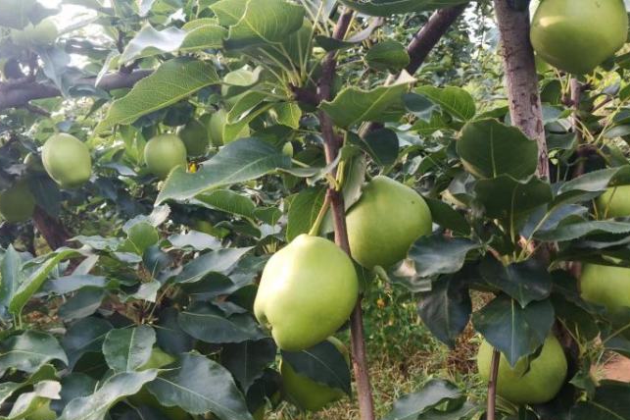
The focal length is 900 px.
The physical width of the green pear @ (306, 292) comes out to 78 millimeters.
The 3D distance between the thin branch @ (358, 335) and the green pear @ (306, 292) comes to 70 millimeters.
